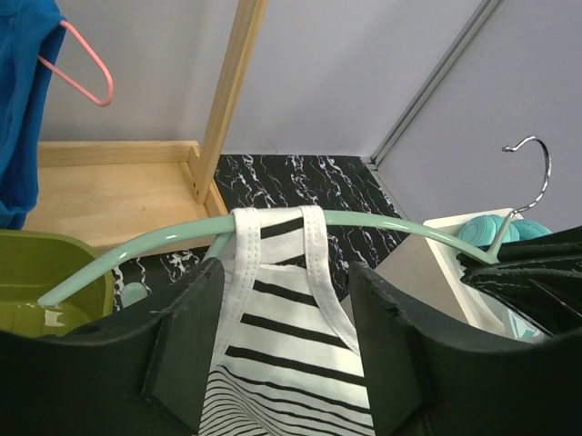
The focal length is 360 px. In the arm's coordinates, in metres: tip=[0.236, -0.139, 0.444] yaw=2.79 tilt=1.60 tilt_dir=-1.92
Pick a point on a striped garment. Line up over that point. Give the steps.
Striped garment: at (285, 377)
Spot straight below the gripper: (270, 293)
Gap right in the picture ≈ 0.027 m
Gap up in the picture ≈ -0.019 m
Picture right, in the arm's axes = (cos(yaw), sin(yaw)) = (cos(2.79), sin(2.79)) = (-0.939, 0.344)
Picture up, in the arm's axes = (-sin(yaw), cos(yaw)) = (-0.344, -0.939)
Move = gap right * picture right + gap up * picture up = 0.027 * (-0.939, 0.344) + (-0.019) * (-0.344, -0.939) = (-0.019, 0.027) m
New position = tip + move = (0.236, -0.139) + (-0.019, 0.027) = (0.217, -0.112) m
Distance to move = sqrt((-0.019)^2 + 0.027^2) = 0.033 m
Lined up to begin with (within 0.02 m)? 0.033 >= 0.02, so no
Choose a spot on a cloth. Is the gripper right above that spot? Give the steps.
Cloth: at (31, 32)
Spot straight below the gripper: (270, 293)
Gap right in the picture ≈ -0.191 m
Gap up in the picture ≈ 0.199 m
Picture right, in the arm's axes = (cos(yaw), sin(yaw)) = (cos(2.79), sin(2.79)) = (-0.939, 0.344)
Picture up, in the arm's axes = (-sin(yaw), cos(yaw)) = (-0.344, -0.939)
Move = gap right * picture right + gap up * picture up = -0.191 * (-0.939, 0.344) + 0.199 * (-0.344, -0.939) = (0.111, -0.253) m
New position = tip + move = (0.236, -0.139) + (0.111, -0.253) = (0.347, -0.392) m
Distance to move = sqrt(0.111^2 + (-0.253)^2) = 0.276 m
Lined up (within 0.02 m)? 0.276 >= 0.02, so no
